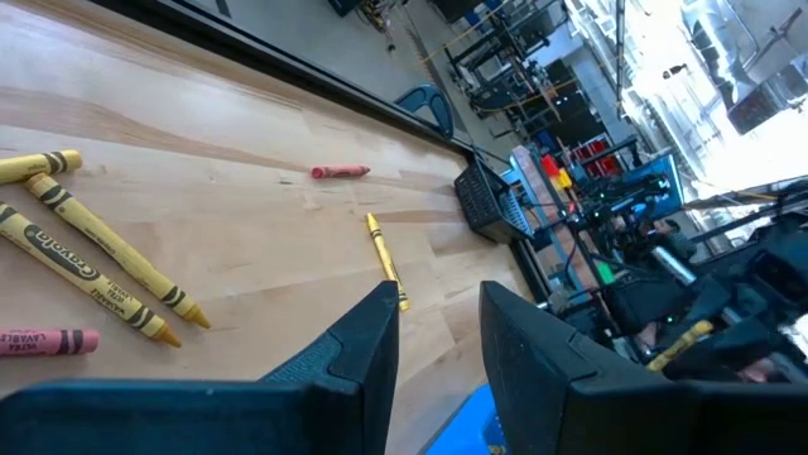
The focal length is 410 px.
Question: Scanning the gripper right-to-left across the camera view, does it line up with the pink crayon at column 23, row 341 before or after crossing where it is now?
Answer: after

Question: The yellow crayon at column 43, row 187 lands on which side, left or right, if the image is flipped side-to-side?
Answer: right

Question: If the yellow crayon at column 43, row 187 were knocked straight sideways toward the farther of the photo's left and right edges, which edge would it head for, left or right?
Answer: right

